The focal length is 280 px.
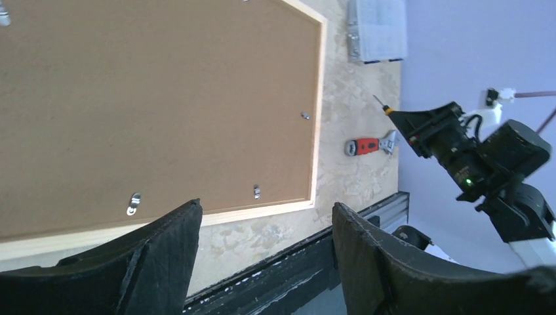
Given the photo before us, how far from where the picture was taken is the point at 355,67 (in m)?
0.601

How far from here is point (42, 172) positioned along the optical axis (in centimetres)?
25.1

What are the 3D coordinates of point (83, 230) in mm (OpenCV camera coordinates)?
(-198, 70, 277)

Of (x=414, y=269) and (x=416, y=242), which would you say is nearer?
(x=414, y=269)

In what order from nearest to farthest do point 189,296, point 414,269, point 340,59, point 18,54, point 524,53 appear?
point 414,269 < point 18,54 < point 189,296 < point 340,59 < point 524,53

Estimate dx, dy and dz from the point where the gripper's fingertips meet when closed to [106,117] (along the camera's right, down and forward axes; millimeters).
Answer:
(-170, -67, 134)

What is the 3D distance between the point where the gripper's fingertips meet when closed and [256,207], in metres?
0.293

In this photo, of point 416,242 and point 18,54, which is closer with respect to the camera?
point 18,54

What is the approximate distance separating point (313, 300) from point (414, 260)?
0.550 m

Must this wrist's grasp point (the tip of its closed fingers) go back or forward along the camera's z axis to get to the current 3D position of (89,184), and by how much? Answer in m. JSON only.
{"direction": "forward", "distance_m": 0.129}

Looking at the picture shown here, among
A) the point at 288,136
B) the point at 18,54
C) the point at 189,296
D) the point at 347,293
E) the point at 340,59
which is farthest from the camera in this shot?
the point at 340,59

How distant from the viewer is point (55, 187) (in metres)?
0.259

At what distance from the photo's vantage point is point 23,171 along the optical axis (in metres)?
0.241

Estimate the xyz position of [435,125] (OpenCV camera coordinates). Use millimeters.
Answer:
(259, -59, 474)

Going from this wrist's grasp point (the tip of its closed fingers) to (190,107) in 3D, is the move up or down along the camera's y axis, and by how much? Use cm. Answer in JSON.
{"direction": "up", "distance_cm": 8.8}

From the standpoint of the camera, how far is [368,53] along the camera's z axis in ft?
1.866

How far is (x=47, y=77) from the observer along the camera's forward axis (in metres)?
0.246

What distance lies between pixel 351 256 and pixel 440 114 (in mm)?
451

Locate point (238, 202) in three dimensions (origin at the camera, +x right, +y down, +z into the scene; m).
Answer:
(-0.064, 0.062, 0.410)

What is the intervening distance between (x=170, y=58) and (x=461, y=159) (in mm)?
443

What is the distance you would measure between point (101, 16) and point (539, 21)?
82.8 cm

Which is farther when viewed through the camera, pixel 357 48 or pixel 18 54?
pixel 357 48

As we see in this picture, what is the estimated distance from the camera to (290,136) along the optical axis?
47.4 cm

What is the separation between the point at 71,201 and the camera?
0.880 ft

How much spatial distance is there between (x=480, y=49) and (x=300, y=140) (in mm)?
553

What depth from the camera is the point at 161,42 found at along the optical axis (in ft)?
1.033

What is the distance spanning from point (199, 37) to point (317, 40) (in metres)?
0.238
